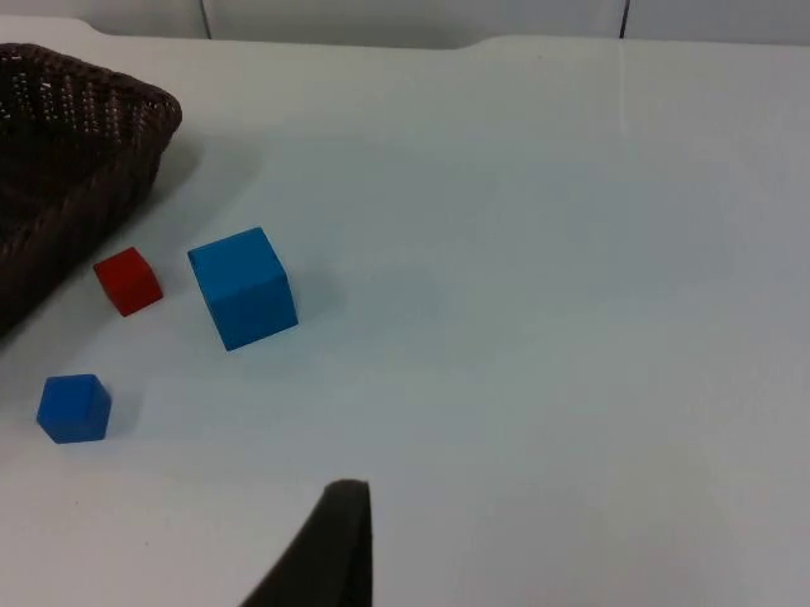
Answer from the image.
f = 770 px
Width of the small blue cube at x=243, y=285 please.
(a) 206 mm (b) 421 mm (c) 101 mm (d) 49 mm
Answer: (d) 49 mm
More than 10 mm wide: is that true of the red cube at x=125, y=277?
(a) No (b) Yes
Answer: (b) Yes
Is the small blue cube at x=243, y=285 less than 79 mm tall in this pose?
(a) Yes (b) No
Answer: (a) Yes
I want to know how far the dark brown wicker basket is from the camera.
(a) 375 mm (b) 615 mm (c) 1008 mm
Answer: (b) 615 mm
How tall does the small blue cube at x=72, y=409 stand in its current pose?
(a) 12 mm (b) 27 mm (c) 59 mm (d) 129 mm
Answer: (b) 27 mm
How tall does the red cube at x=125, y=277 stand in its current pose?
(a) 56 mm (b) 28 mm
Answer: (b) 28 mm
